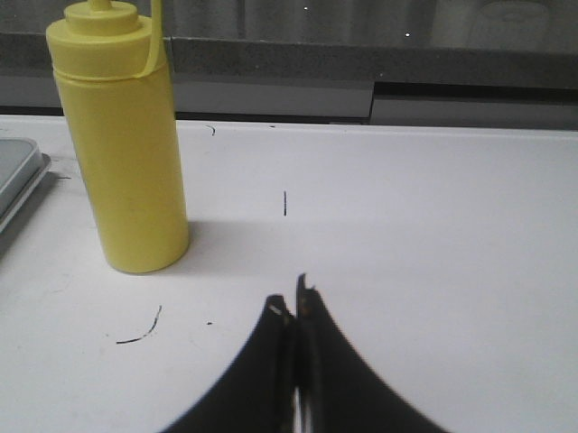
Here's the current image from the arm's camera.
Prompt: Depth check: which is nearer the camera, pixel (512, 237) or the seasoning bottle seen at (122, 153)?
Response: The seasoning bottle seen at (122, 153)

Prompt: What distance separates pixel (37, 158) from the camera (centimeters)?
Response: Roughly 38.5 centimeters

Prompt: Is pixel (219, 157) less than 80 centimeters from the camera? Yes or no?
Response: Yes

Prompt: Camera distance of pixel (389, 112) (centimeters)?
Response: Roughly 53.4 centimeters

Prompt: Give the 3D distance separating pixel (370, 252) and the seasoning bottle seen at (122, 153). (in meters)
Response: Roughly 0.195 meters

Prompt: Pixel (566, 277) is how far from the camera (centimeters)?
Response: Roughly 33.3 centimeters

